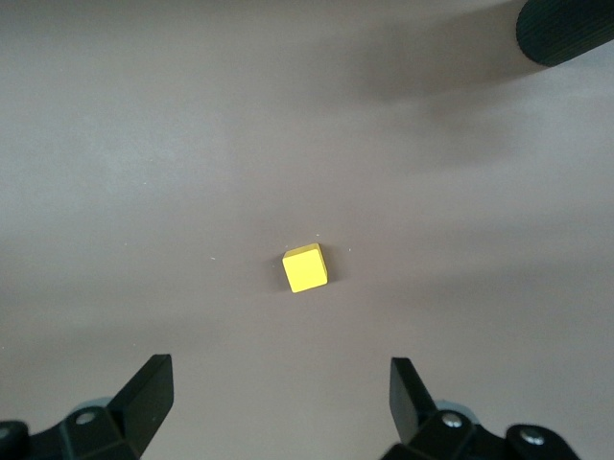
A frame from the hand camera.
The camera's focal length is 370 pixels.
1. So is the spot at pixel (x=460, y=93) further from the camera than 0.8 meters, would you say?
No.
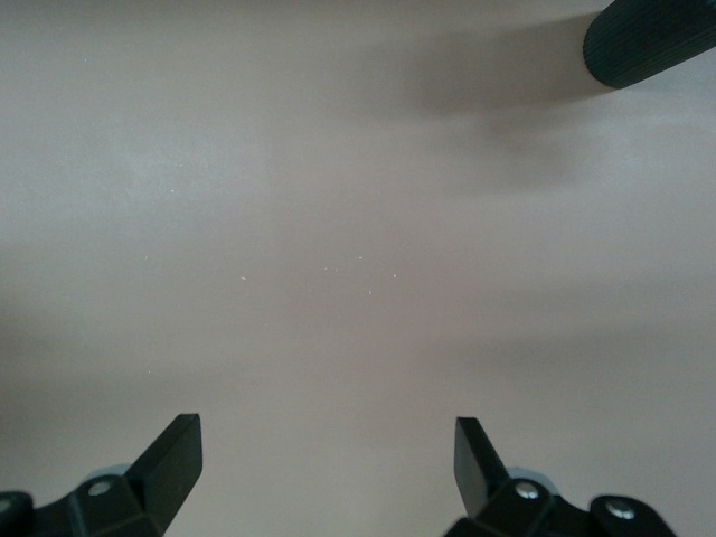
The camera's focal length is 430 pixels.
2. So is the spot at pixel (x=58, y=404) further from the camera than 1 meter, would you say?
No.
